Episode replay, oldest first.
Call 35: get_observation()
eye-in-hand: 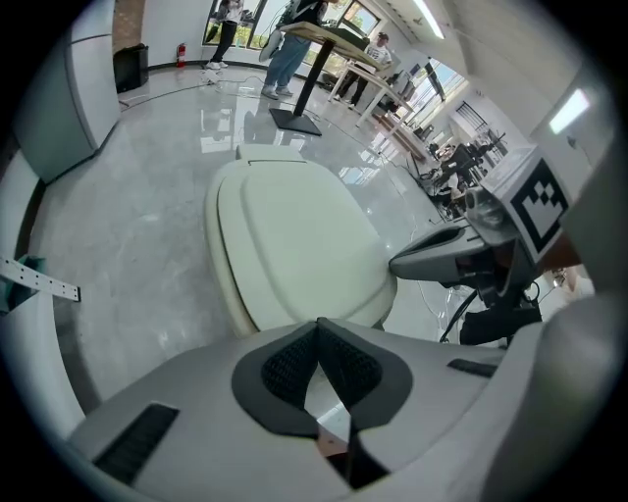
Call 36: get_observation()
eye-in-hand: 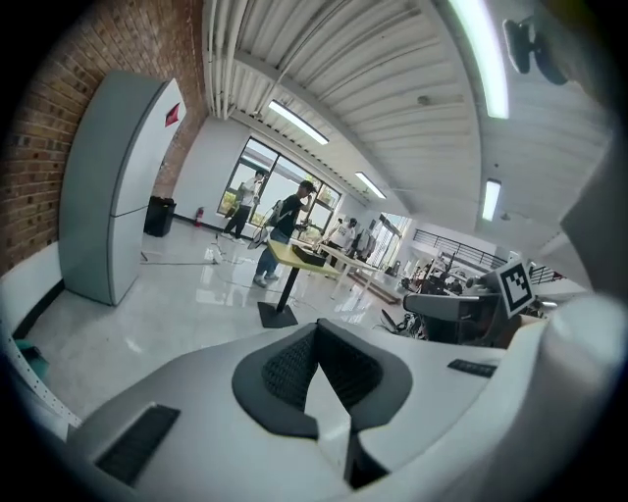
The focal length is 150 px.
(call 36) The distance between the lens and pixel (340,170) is 4.08 m.
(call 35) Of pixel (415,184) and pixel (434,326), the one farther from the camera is pixel (415,184).
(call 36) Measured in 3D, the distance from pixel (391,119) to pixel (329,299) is 2.95 m.
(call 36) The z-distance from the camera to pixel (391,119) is 1.54 m.
